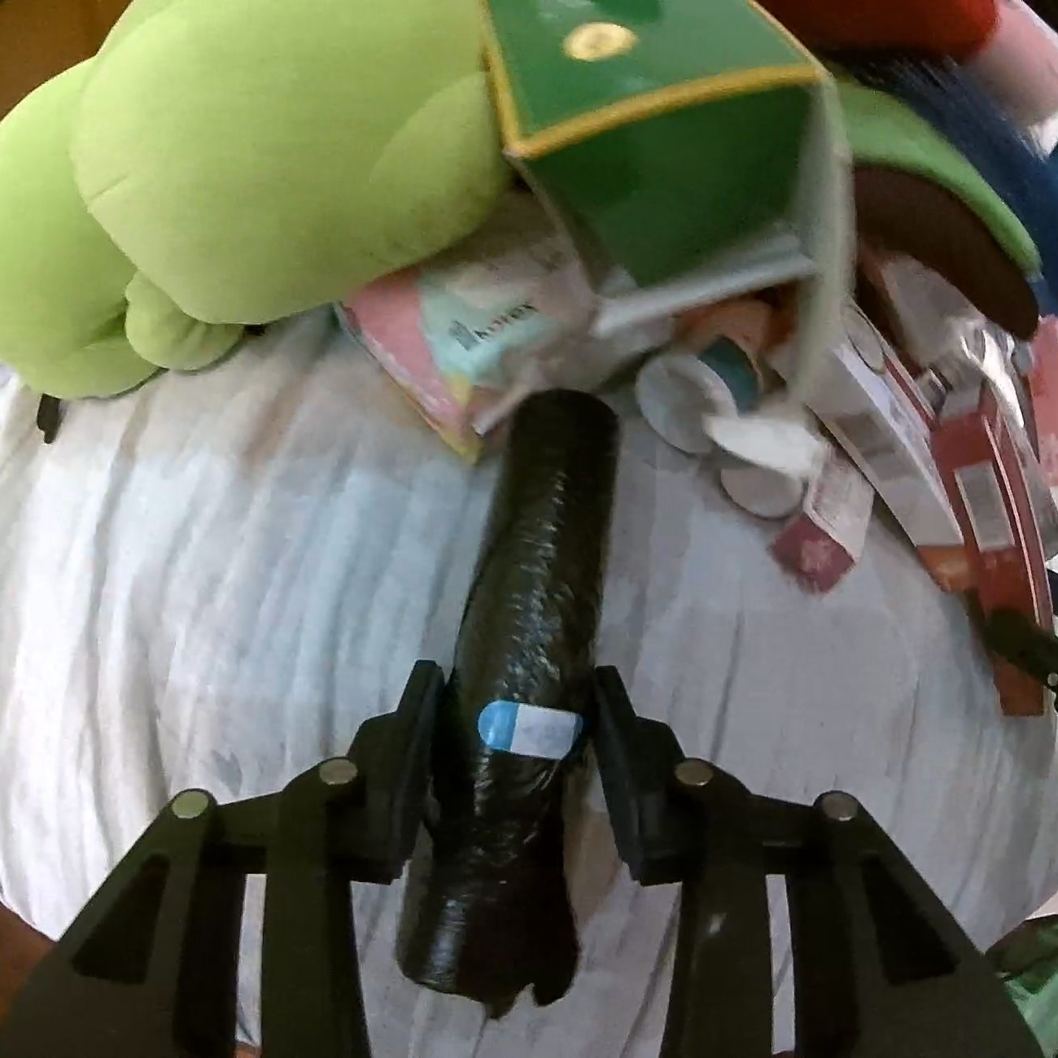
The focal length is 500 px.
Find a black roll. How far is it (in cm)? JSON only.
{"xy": [487, 927], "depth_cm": 8.0}
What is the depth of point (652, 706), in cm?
16.8
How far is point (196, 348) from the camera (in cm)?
16.6
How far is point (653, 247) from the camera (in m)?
0.111
